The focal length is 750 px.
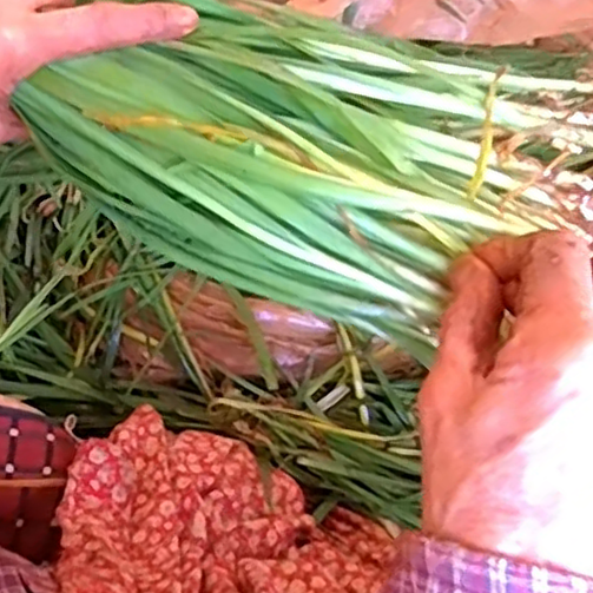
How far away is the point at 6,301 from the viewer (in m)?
0.68

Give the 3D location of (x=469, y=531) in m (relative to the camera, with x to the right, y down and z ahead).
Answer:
(0.048, 0.068, 0.233)

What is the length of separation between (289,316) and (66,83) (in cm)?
38.7

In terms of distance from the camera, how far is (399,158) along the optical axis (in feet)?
0.99

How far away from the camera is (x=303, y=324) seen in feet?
2.21

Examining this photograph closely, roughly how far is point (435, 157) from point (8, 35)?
0.604 ft

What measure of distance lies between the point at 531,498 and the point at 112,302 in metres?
0.50

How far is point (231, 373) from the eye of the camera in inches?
26.88

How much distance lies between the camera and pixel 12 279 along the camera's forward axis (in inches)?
26.33

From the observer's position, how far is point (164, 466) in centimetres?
53.4

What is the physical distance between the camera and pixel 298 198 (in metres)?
0.29

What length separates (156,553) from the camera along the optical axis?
45.9 cm

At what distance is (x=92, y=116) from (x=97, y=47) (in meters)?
0.03

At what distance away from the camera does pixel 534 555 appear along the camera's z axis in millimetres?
228

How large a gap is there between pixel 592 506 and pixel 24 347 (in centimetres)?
54.3

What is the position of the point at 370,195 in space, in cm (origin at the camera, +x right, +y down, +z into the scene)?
(2.6, -3.8, 28.9)

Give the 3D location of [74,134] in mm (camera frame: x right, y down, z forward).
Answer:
(-95, -70, 310)
